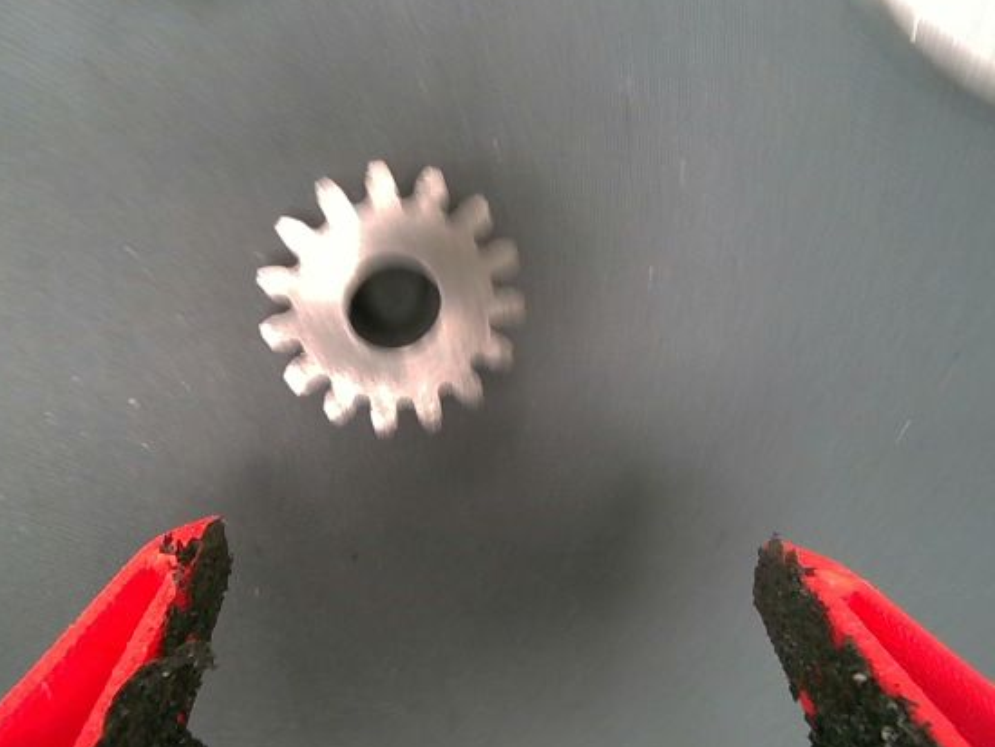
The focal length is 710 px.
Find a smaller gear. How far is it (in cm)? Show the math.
Position in the image: (393, 299)
Endpoints: (286, 309), (496, 285)
Apparent size = √((496 − 286)² + (309 − 285)²) = 211 px
True size ≈ 3.8 cm
Depth = focal length × true size ÷ apparent size = 710 × 3.8 ÷ 211 = 12.8 cm
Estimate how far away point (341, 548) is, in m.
0.152
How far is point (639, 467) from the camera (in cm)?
15.7
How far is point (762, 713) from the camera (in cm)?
18.3
